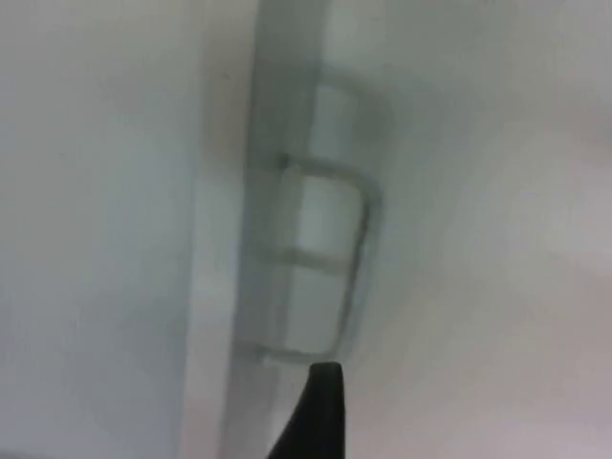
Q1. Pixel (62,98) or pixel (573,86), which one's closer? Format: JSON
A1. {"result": "pixel (573,86)"}

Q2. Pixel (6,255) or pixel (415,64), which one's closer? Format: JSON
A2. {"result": "pixel (415,64)"}

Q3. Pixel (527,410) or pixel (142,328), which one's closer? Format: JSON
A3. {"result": "pixel (527,410)"}

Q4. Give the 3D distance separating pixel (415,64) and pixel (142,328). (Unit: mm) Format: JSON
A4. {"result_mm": 152}

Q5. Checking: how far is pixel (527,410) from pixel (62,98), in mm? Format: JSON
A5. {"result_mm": 209}

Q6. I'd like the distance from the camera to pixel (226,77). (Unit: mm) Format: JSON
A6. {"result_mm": 208}

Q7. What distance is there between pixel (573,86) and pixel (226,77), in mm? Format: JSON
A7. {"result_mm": 113}

